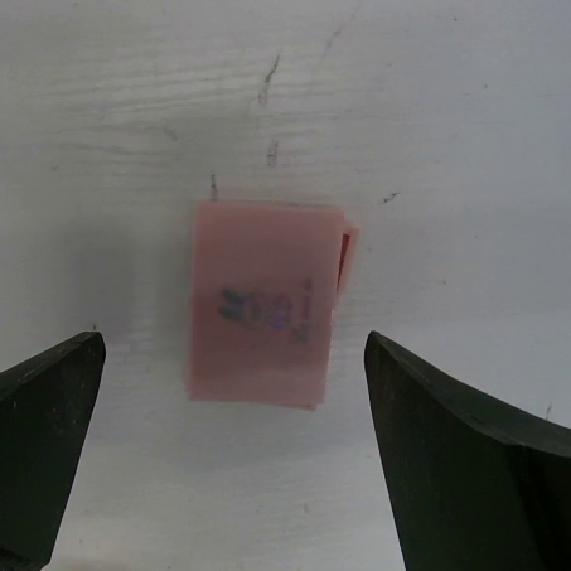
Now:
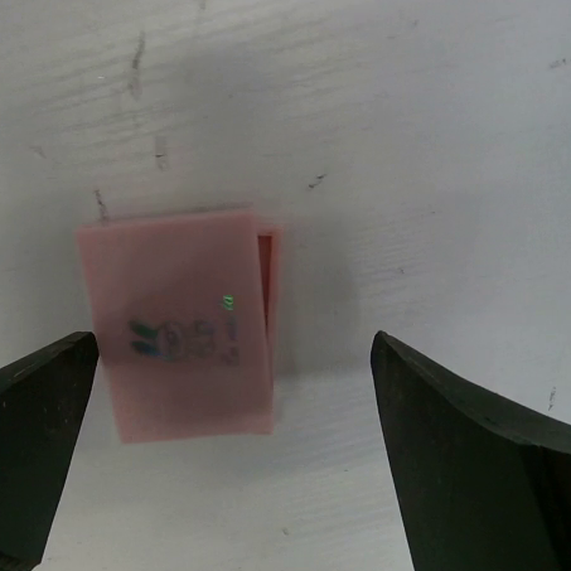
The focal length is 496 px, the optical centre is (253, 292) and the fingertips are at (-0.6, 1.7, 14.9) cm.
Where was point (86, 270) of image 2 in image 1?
[197, 239]
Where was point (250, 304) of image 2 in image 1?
[325, 289]
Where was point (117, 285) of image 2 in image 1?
[220, 256]
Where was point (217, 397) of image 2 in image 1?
[281, 368]
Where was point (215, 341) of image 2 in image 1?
[290, 316]
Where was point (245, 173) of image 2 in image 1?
[336, 180]
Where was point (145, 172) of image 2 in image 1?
[256, 166]
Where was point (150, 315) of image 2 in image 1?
[242, 286]
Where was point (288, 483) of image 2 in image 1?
[317, 461]
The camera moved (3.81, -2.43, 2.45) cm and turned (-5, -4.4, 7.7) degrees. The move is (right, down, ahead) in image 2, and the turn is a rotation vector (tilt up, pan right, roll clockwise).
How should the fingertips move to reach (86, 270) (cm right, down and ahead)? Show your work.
Match in image 1: (197, 239)
Lens distortion: small
Without the rotation = (197, 239) rotated by (5, 4.4, -7.7) degrees = (225, 201)
Parallax in x = 225 - 86 = 139 px
Pixels from centre = 225 - 253 = -28 px
Depth = (focal length * move right - pixels from centre * move ahead) / parallax = (496 * 3.81 - (-28) * 2.45) / 139 = (1889.76 - (-68.6)) / 139 = 1958.36 / 139 = 14.1 cm
Right of the camera = (x - centre x) * depth / focal length = (86 - 253) * 14.1 / 496 = -4.7 cm
Down from the camera = (y - centre y) * depth / focal length = (270 - 292) * 14.1 / 496 = -0.6 cm
From the fingertips = (right, down, depth) - fingertips = (-4.7, -0.6, 14.1) - (-0.6, 1.7, 14.9) = (-4.1, -2.3, -0.8) cm
If I closed now, would that point be between the fingertips? no
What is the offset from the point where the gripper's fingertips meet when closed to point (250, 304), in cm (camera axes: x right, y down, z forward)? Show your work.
Match in image 1: (325, 289)
Lens distortion: small
Without the rotation = (325, 289) rotated by (5, 4.4, -7.7) degrees = (361, 233)
Parallax in x = 361 - 250 = 111 px
Pixels from centre = 361 - 253 = 108 px
Depth = (focal length * move right - pixels from centre * move ahead) / parallax = (496 * 3.81 - 108 * 2.45) / 111 = (1889.76 - 264.6) / 111 = 1625.16 / 111 = 14.6 cm
Right of the camera = (x - centre x) * depth / focal length = (250 - 253) * 14.6 / 496 = -0.1 cm
Down from the camera = (y - centre y) * depth / focal length = (304 - 292) * 14.6 / 496 = 0.4 cm
From the fingertips = (right, down, depth) - fingertips = (-0.1, 0.4, 14.6) - (-0.6, 1.7, 14.9) = (0.5, -1.3, -0.3) cm
If I closed now, would that point be between the fingertips? maybe
